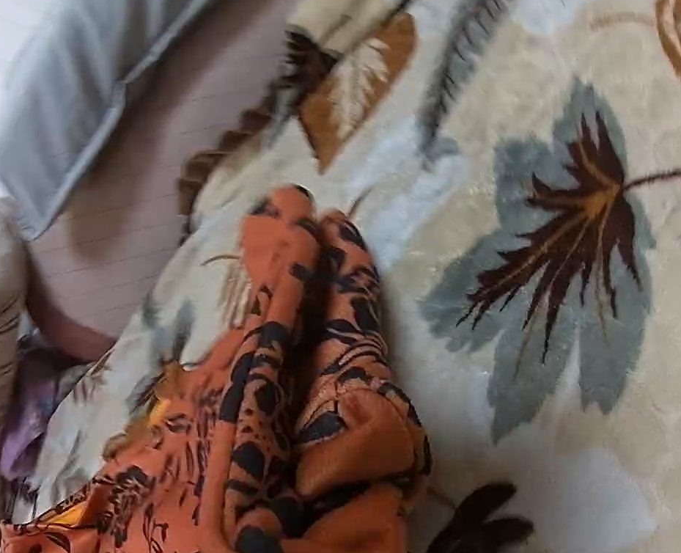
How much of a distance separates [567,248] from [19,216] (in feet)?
1.75

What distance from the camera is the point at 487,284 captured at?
218mm

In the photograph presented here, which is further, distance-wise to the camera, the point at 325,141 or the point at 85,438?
the point at 85,438

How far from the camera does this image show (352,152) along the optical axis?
1.146 ft

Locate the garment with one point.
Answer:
[286, 439]

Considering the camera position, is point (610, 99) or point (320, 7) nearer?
point (610, 99)

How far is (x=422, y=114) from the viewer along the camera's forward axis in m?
0.30

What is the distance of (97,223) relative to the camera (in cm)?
51.0

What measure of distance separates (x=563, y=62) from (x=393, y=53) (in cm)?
17.7

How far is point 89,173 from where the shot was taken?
484 millimetres

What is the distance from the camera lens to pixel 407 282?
25.3cm

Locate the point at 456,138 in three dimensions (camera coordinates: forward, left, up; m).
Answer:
(0.269, -0.073, 0.088)

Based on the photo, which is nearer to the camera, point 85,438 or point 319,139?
point 319,139

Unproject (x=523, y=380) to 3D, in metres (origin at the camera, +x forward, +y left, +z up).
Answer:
(0.183, -0.081, -0.043)

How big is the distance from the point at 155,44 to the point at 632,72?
42.3cm

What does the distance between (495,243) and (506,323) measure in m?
0.04

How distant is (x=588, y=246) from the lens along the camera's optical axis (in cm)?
18.6

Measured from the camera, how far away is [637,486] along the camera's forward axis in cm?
12.8
